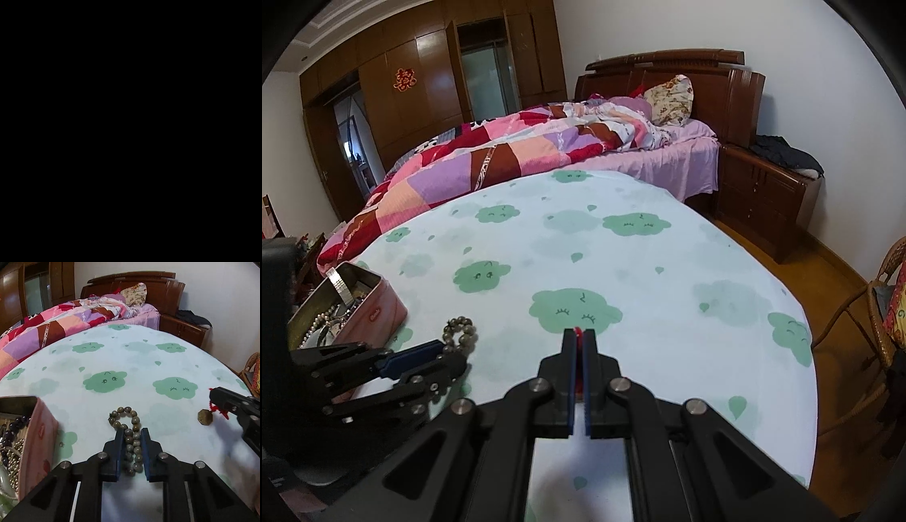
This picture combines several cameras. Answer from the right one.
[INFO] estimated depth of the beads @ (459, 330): 7.2 inches.
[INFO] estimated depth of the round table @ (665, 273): 7.6 inches.
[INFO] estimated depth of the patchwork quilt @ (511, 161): 31.9 inches.
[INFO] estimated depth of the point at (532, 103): 103.9 inches.
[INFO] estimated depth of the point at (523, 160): 32.4 inches.
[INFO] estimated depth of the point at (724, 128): 39.9 inches.
